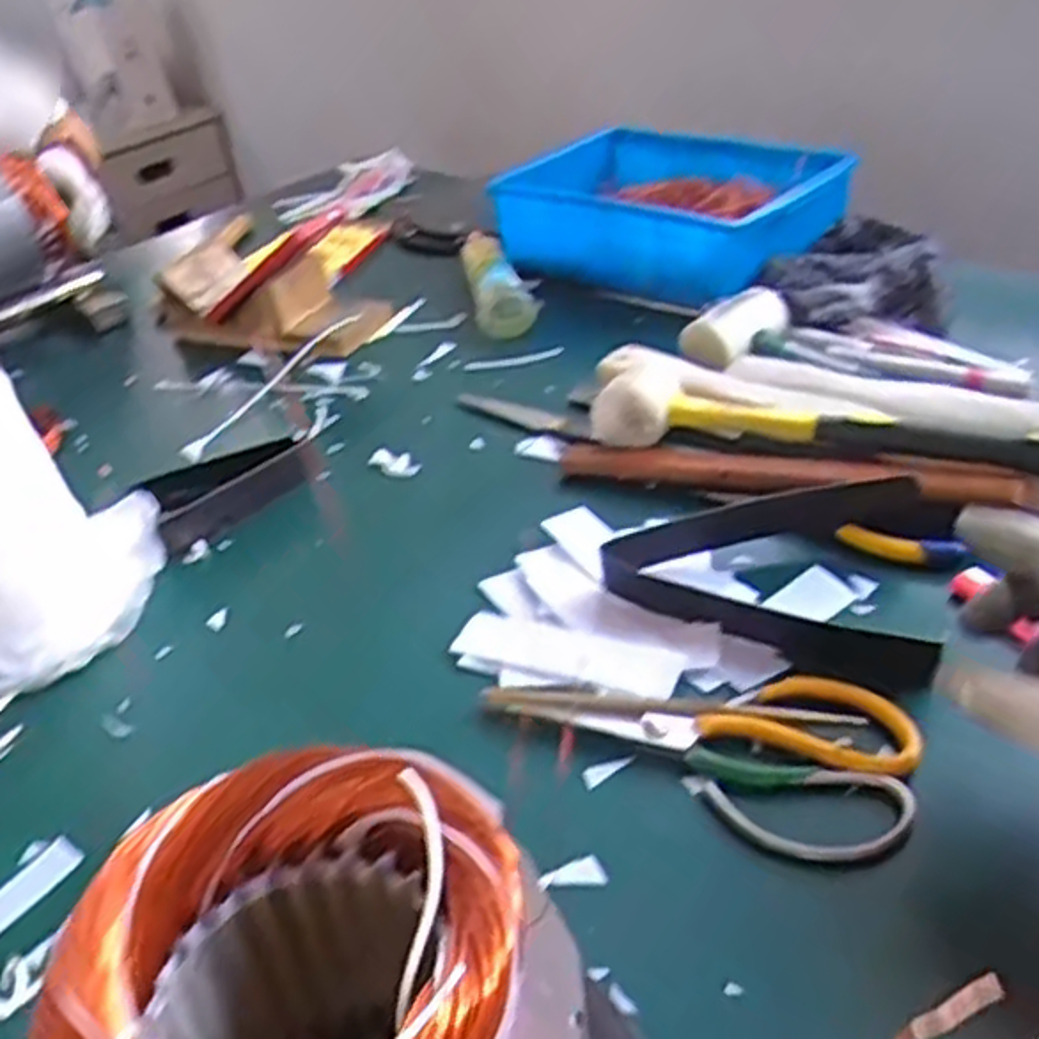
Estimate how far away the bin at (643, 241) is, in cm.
97.6
